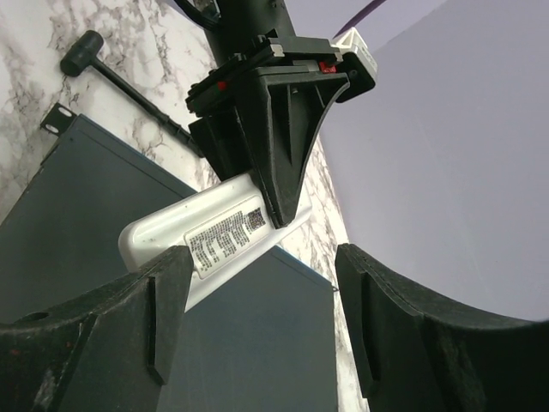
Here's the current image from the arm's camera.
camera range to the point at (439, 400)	61 mm.
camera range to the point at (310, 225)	682 mm.
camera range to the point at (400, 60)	803 mm.
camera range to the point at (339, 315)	640 mm.
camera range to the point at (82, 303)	83 mm.
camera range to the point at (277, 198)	191 mm.
